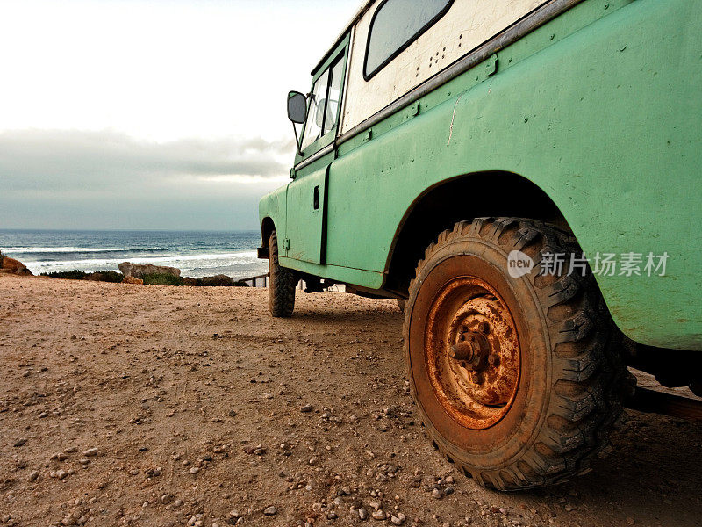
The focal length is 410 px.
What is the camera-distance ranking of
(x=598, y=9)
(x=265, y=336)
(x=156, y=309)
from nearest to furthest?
(x=598, y=9) < (x=265, y=336) < (x=156, y=309)

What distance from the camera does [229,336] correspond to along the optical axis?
4160 mm

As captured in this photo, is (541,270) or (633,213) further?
(541,270)

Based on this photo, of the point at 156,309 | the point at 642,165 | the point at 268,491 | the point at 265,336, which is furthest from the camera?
the point at 156,309

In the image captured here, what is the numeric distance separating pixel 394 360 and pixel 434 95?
7.16 feet

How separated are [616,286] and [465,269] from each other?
1.89 ft

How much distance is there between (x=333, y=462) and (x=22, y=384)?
228 cm

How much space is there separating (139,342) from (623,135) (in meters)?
4.01

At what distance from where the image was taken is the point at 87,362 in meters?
3.23

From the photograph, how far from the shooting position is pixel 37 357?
3303 mm

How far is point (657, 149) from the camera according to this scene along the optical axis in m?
1.05

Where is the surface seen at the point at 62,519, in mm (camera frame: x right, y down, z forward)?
(-1001, 889, 1440)

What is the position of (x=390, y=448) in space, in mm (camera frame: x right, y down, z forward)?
(187, 884, 1983)

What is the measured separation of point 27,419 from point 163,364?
3.40 feet

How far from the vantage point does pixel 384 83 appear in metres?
2.65

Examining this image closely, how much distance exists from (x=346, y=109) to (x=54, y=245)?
75.1 meters

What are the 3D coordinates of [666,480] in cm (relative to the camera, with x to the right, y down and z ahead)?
(129, 89, 170)

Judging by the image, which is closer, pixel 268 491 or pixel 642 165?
pixel 642 165

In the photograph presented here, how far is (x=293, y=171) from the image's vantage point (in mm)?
4652

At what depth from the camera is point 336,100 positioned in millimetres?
3576

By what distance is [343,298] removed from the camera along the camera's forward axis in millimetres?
7492

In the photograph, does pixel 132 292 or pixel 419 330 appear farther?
pixel 132 292

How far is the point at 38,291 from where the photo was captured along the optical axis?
22.2 ft
